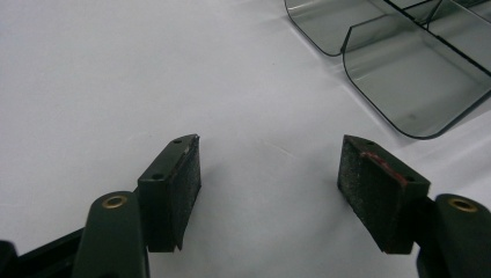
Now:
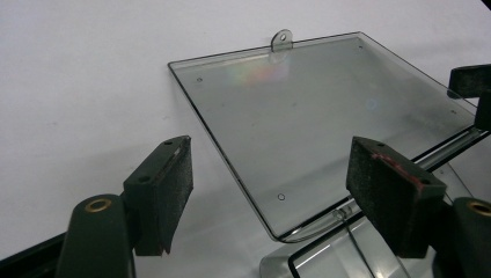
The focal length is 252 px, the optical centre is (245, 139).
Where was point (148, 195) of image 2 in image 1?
on the gripper
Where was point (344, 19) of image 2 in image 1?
out of view
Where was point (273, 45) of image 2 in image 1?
out of view
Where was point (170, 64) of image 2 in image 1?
out of view
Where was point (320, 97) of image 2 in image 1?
out of view
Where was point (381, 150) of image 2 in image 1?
on the gripper
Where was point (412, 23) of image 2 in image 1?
out of view
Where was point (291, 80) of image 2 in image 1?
out of view
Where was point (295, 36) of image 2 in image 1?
out of view
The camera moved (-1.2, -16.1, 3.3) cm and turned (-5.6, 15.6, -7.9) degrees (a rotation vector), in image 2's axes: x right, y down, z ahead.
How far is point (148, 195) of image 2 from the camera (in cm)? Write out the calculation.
Match in image 1: it moves with the camera, so can't triangulate
Depth ≈ 6.0 cm
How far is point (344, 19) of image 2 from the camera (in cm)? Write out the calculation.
Match in image 1: out of view, so can't triangulate
Depth ≈ 24.5 cm
